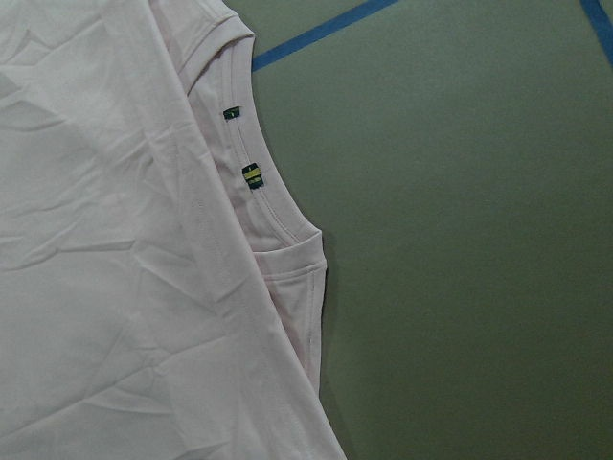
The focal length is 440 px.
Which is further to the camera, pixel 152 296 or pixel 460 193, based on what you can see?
pixel 152 296

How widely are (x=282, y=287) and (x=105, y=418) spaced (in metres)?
0.169

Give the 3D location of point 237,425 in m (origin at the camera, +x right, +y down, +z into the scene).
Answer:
(-0.048, 0.135, 0.304)

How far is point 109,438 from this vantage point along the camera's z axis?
12.91 inches

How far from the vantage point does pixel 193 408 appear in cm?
31.3

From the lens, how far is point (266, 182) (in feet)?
1.021

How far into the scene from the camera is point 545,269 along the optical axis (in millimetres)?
261

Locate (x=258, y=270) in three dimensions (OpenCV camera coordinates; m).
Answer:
(-0.034, 0.029, 0.307)

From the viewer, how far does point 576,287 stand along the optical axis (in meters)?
0.256

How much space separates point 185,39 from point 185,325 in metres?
0.213

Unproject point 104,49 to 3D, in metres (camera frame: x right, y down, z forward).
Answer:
(-0.164, -0.145, 0.357)

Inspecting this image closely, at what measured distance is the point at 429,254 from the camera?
11.00 inches

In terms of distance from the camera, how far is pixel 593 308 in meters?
0.253

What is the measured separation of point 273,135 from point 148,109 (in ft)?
0.334

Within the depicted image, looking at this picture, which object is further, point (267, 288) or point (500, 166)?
point (267, 288)

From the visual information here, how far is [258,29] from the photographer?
0.323m

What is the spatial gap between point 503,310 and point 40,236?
0.349 metres

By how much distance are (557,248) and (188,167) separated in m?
0.249

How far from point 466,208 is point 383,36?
0.420 feet

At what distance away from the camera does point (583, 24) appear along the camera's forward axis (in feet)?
0.872

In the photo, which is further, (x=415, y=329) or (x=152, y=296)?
(x=152, y=296)
